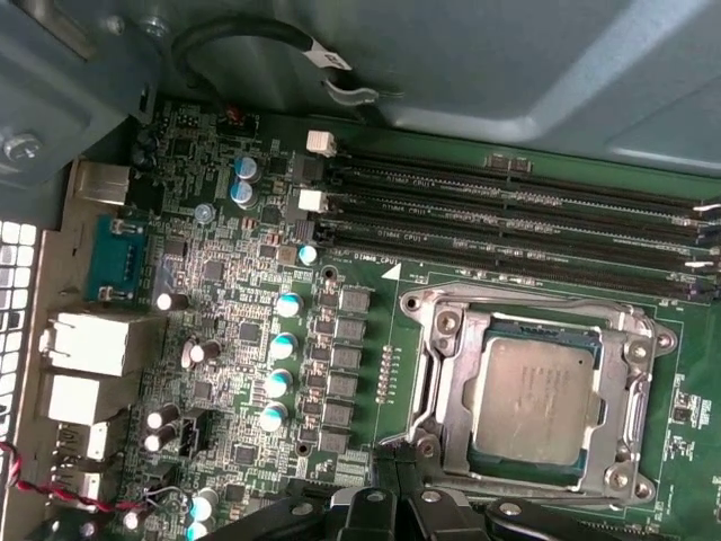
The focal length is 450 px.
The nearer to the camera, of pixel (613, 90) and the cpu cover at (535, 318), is pixel (613, 90).
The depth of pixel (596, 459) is 15.7 centimeters.
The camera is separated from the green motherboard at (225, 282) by 16.7 centimeters.
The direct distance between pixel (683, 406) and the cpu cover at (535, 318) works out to 6.5 centimeters.
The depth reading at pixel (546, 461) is 15.7 centimeters.
